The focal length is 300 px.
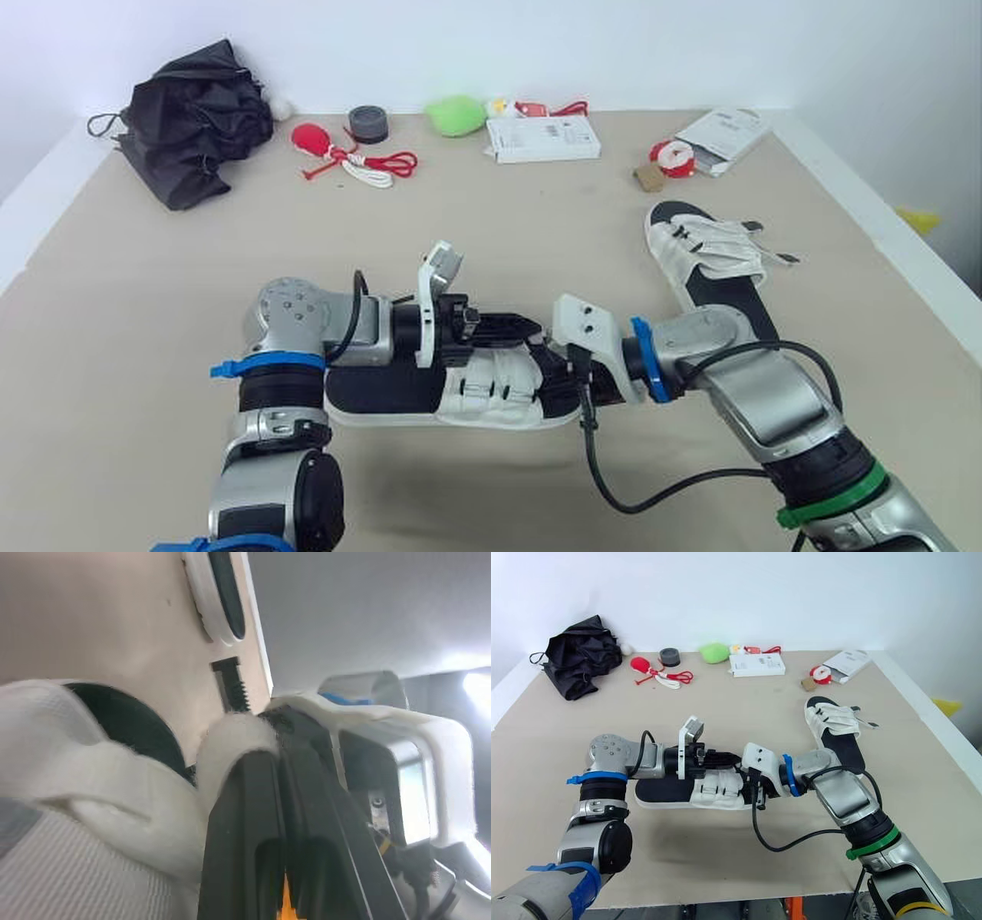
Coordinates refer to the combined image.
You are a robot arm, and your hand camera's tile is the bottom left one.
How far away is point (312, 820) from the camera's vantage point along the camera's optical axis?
60 mm

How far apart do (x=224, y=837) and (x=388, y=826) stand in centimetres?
6.3

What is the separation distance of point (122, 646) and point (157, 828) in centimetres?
11.7

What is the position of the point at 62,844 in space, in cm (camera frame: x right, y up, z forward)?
(-3.9, -2.3, 6.3)

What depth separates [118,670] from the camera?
0.149 meters

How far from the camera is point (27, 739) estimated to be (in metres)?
0.071

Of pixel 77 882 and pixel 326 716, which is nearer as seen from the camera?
pixel 77 882

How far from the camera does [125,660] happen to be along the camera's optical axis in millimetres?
157

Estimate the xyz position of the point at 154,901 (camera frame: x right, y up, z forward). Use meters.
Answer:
(-0.021, -0.037, 0.068)

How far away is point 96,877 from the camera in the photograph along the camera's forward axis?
6.2 cm

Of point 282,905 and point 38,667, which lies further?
point 38,667

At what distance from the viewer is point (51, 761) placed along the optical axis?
0.240 ft

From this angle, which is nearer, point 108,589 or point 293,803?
point 293,803

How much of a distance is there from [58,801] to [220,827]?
0.038 metres

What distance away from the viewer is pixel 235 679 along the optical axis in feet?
0.456

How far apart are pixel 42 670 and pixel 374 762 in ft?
0.390

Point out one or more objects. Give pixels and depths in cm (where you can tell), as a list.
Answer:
- table (92, 620)
- white strap (230, 741): 8.9 cm

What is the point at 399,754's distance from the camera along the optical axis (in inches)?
3.46
